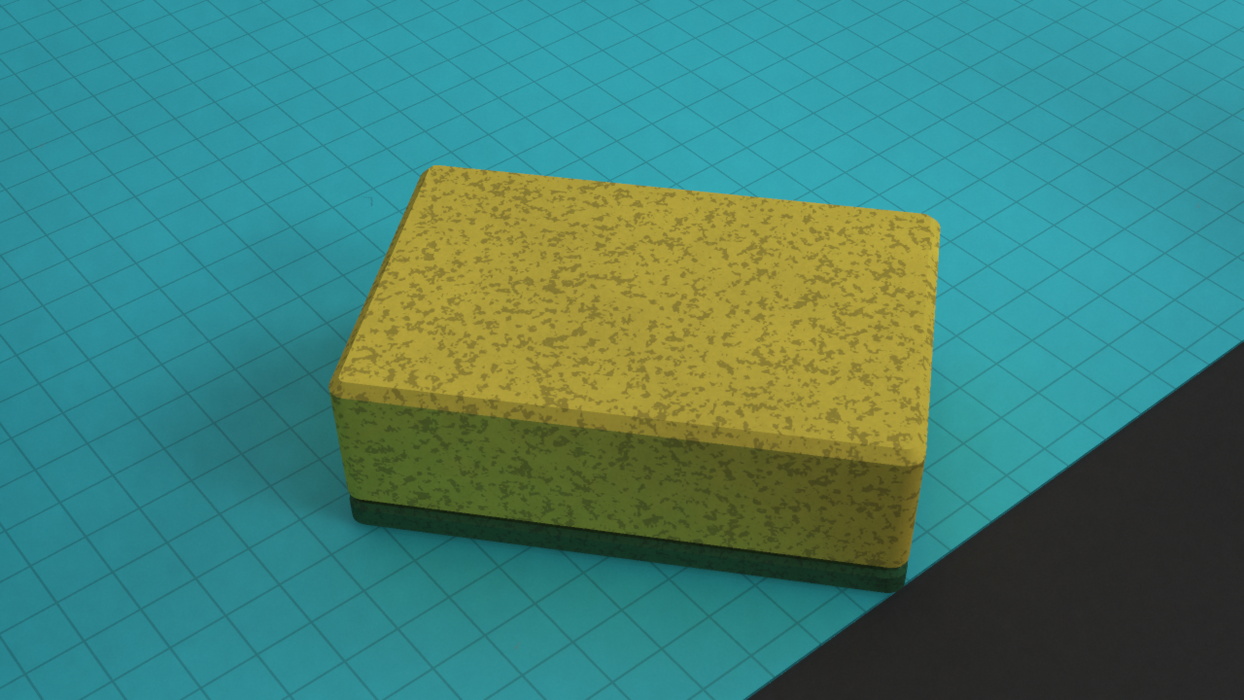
Operator: The sponge at (646,376): less than 200 mm from camera? Answer yes or no.
Robot: no
Operator: Find the real distance, not the image one, between the spot at pixel (535,521) and the sponge at (646,376). Give it in millimetres. A rough figure will do.
Robot: 36 mm
Operator: Give me the depth of the spot at pixel (813,344). Give it in millimetres. A rough figure will do.
Robot: 293 mm
Operator: What's the distance to the spot at pixel (750,433) from the camera position? Give it in millimetres. A rough figure will do.
Robot: 277 mm
Operator: How far off is the spot at pixel (361,165) from whoever took this picture? Give it in millimetres. A rough figure will do.
Robot: 393 mm
Operator: Tell me the distance from the viewpoint to the spot at pixel (756,207). Give it in millimetres. A rough figure will do.
Robot: 321 mm
Operator: What's the camera's distance to the spot at pixel (535,521)? Give it in millimetres. A rough figure will do.
Robot: 300 mm
